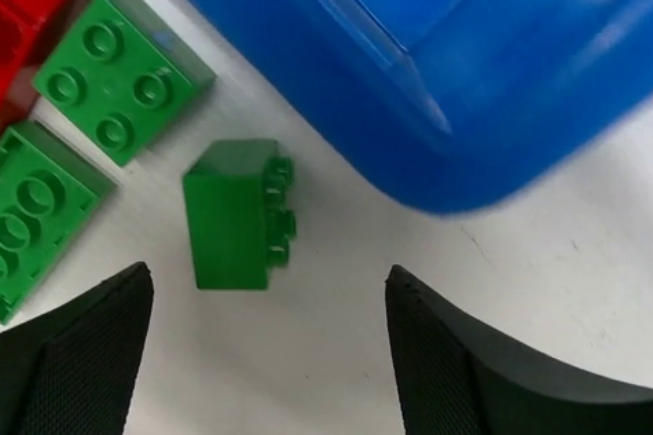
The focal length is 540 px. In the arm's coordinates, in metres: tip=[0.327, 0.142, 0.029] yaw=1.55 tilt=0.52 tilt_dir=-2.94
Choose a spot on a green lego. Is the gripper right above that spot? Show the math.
Green lego: at (241, 223)
Where the gripper would land: (266, 277)
Error right in the image ≈ -0.004 m
Error up in the image ≈ 0.021 m
Image right, in the arm's axes = (cos(yaw), sin(yaw)) = (cos(1.55), sin(1.55)) = (0.021, 1.000)
Image up, in the arm's axes = (-sin(yaw), cos(yaw)) = (-1.000, 0.021)
Move = error right * image right + error up * image up = -0.004 * (0.021, 1.000) + 0.021 * (-1.000, 0.021) = (-0.021, -0.004) m
Target = tip + move = (0.327, 0.142) + (-0.021, -0.004) = (0.306, 0.138) m
Distance to move = sqrt((-0.021)^2 + (-0.004)^2) = 0.021 m
Lined up (within 0.02 m)? 0.021 >= 0.02, so no
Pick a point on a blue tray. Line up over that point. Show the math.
Blue tray: at (461, 29)
Where the gripper would land: (266, 277)
Error right in the image ≈ 0.045 m
Error up in the image ≈ 0.066 m
Image right, in the arm's axes = (cos(yaw), sin(yaw)) = (cos(1.55), sin(1.55)) = (0.021, 1.000)
Image up, in the arm's axes = (-sin(yaw), cos(yaw)) = (-1.000, 0.021)
Move = error right * image right + error up * image up = 0.045 * (0.021, 1.000) + 0.066 * (-1.000, 0.021) = (-0.065, 0.046) m
Target = tip + move = (0.327, 0.142) + (-0.065, 0.046) = (0.262, 0.188) m
Distance to move = sqrt((-0.065)^2 + 0.046^2) = 0.080 m
Lined up before the move (within 0.02 m)? 0.080 >= 0.02, so no
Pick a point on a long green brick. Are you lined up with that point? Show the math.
Long green brick: at (36, 194)
Where the gripper would land: (266, 277)
Error right in the image ≈ -0.073 m
Error up in the image ≈ 0.015 m
Image right, in the arm's axes = (cos(yaw), sin(yaw)) = (cos(1.55), sin(1.55)) = (0.021, 1.000)
Image up, in the arm's axes = (-sin(yaw), cos(yaw)) = (-1.000, 0.021)
Move = error right * image right + error up * image up = -0.073 * (0.021, 1.000) + 0.015 * (-1.000, 0.021) = (-0.017, -0.073) m
Target = tip + move = (0.327, 0.142) + (-0.017, -0.073) = (0.310, 0.069) m
Distance to move = sqrt((-0.017)^2 + (-0.073)^2) = 0.075 m
Lined up (within 0.02 m)? 0.075 >= 0.02, so no
